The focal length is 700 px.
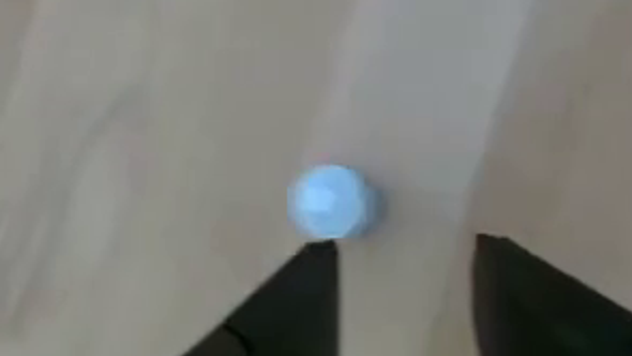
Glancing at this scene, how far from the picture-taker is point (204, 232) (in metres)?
0.20

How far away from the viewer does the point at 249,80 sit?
0.20 meters

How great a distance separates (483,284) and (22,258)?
0.501ft

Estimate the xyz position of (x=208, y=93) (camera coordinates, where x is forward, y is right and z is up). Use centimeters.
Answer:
(20.0, -3.1, 2.5)

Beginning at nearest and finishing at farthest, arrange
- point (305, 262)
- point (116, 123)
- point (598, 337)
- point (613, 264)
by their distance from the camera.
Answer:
1. point (598, 337)
2. point (305, 262)
3. point (613, 264)
4. point (116, 123)

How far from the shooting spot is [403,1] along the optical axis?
7.61 inches

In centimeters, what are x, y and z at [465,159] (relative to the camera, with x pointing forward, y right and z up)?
(18.9, 4.1, 0.5)

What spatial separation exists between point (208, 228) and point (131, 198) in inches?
0.97

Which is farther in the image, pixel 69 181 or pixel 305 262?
pixel 69 181

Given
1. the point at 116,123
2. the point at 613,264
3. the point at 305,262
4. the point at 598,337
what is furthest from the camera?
the point at 116,123

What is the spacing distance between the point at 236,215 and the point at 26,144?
6.7 cm

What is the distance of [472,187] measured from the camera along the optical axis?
188mm

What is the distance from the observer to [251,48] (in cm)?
19.9

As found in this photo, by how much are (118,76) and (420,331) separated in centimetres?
11.3

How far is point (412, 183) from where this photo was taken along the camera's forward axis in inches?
7.49

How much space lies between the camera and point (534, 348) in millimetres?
80

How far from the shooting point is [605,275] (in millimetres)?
182

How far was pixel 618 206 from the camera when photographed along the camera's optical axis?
182mm

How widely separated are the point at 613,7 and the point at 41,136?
6.60 inches

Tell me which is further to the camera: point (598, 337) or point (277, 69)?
point (277, 69)

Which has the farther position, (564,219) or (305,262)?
(564,219)

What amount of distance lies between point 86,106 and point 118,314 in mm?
61

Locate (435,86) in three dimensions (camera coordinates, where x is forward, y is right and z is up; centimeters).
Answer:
(19.1, 3.3, 2.5)
